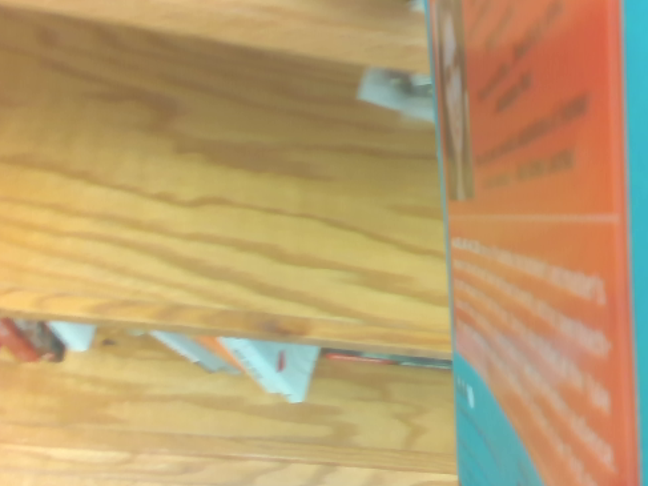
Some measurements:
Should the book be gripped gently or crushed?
Gently
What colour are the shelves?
The shelves are a light yellowish brown.
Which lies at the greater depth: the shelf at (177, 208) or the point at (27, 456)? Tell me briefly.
the point at (27, 456)
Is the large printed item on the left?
No, the large printed item is on the right.
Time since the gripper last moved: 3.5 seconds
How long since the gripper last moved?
3.5 seconds
